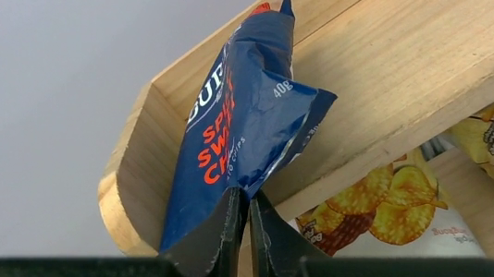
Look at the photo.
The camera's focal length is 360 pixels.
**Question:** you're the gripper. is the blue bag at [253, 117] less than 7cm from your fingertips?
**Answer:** Yep

